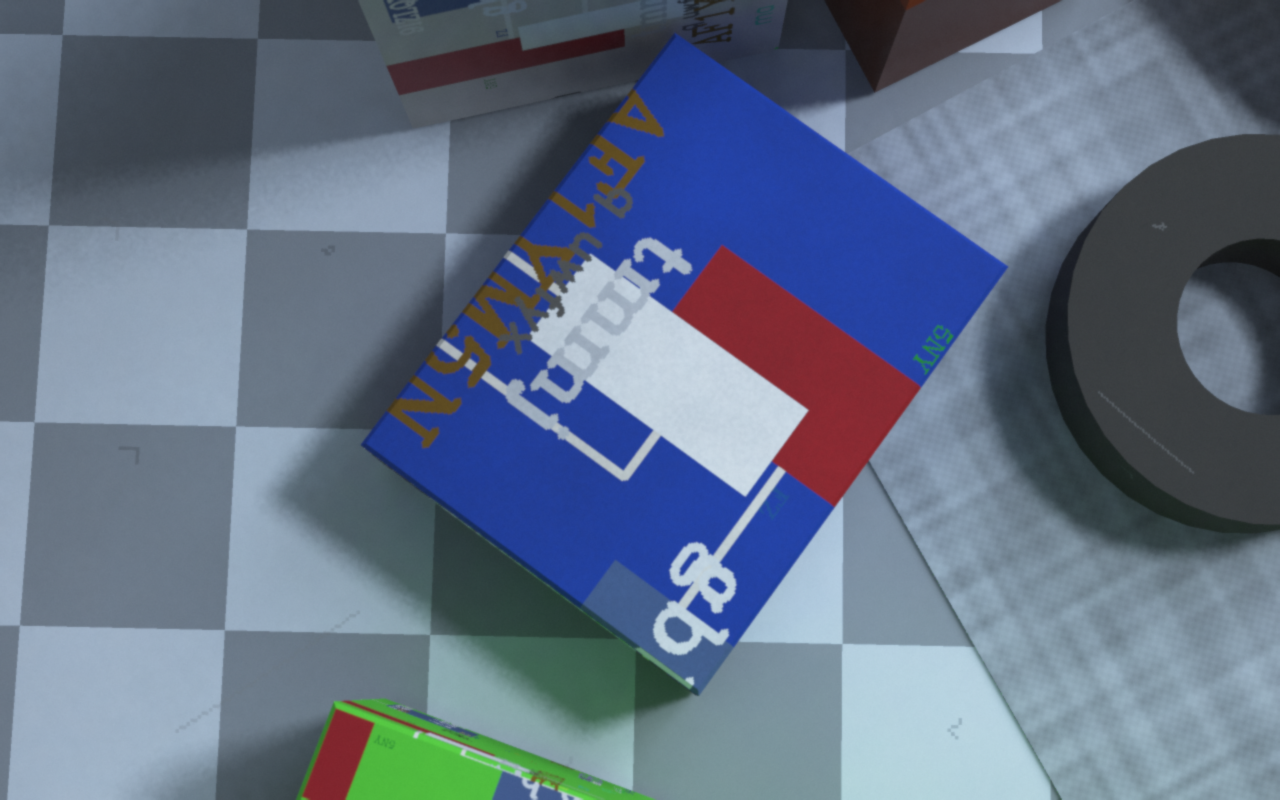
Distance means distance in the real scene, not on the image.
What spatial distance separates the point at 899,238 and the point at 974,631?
75mm

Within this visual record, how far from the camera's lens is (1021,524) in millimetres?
343

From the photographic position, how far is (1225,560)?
1.121 ft

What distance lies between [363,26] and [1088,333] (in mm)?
150

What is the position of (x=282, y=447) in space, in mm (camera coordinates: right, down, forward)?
(-67, 9, 347)

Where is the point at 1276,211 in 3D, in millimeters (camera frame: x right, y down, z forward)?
(114, -34, 332)

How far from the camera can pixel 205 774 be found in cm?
33.8

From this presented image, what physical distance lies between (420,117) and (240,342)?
54mm

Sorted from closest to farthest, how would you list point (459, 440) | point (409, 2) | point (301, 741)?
point (409, 2), point (459, 440), point (301, 741)

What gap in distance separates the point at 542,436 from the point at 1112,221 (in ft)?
0.359

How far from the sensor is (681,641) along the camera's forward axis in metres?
0.311

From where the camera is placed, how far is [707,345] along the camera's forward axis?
1.045ft

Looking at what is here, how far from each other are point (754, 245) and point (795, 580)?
6.4 centimetres

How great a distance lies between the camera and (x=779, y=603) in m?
0.342

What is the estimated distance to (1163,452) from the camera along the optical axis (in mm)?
326

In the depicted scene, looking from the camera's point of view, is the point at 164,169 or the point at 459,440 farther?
the point at 164,169

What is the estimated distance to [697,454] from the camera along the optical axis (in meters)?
0.316

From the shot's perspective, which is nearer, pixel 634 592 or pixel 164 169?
pixel 634 592

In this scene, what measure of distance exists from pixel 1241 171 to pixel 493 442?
14.3cm

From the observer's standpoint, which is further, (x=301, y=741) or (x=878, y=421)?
(x=301, y=741)

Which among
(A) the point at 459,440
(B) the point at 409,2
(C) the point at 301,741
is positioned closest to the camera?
(B) the point at 409,2

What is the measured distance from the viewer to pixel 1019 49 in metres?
0.358

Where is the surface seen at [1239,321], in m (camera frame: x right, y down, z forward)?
(0.113, -0.015, 0.349)
